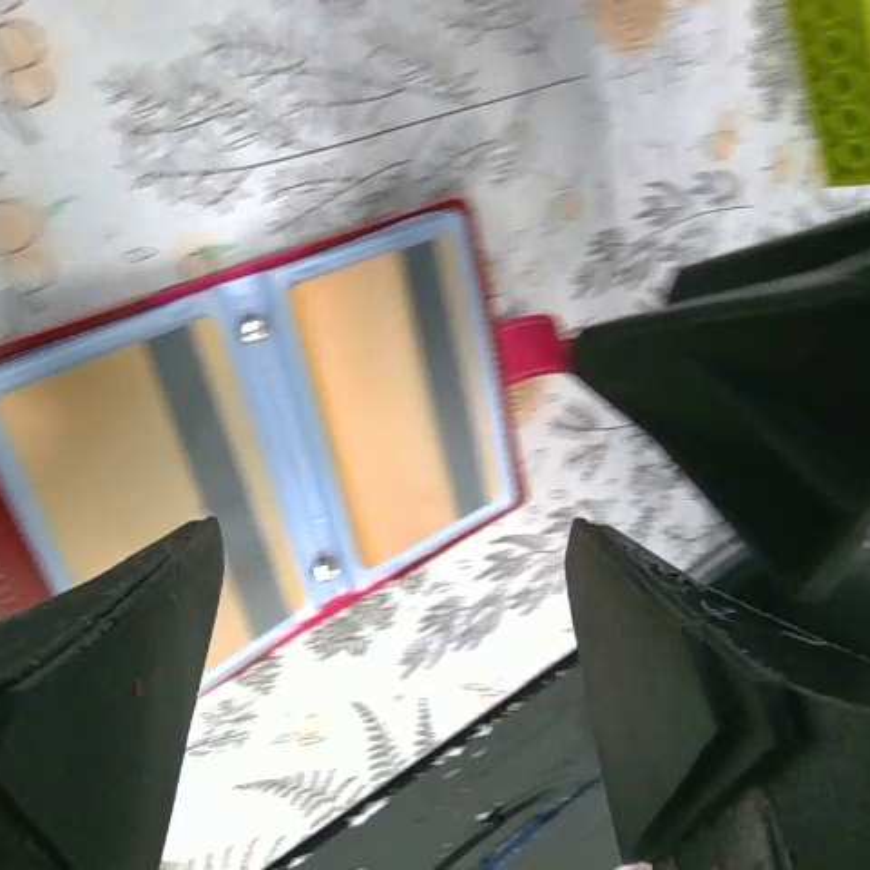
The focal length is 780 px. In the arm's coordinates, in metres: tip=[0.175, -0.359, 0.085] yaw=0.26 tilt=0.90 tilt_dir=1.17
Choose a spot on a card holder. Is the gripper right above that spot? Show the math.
Card holder: at (274, 399)
Where the gripper would land: (239, 471)
Error right in the picture ≈ 0.012 m
Error up in the picture ≈ 0.018 m
Picture right, in the arm's axes = (cos(yaw), sin(yaw)) = (cos(0.26), sin(0.26)) = (0.966, 0.257)
Picture up, in the arm's axes = (-sin(yaw), cos(yaw)) = (-0.257, 0.966)
Move = error right × picture right + error up × picture up = 0.012 × (0.966, 0.257) + 0.018 × (-0.257, 0.966) = (0.007, 0.020) m
New position = tip + move = (0.175, -0.359) + (0.007, 0.020) = (0.182, -0.339) m
Distance to move = √(0.007² + 0.020²) = 0.021 m
Lined up (within 0.02 m)? 0.021 ≥ 0.02, so no
